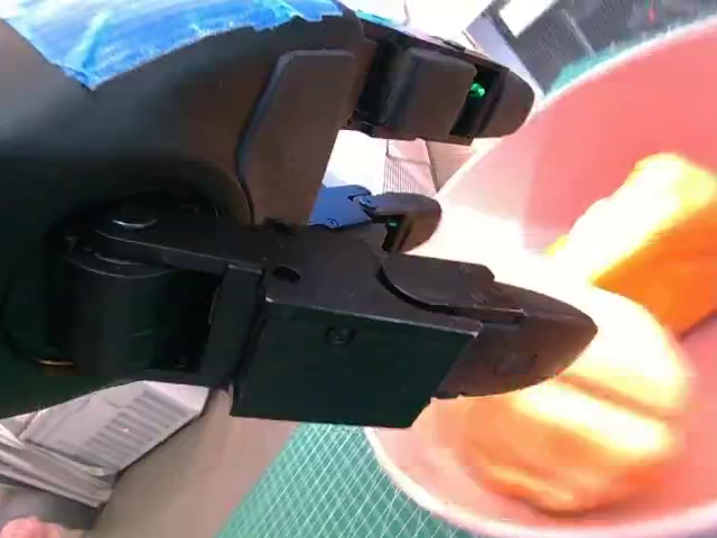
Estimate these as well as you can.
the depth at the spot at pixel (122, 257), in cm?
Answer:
5.4 centimetres
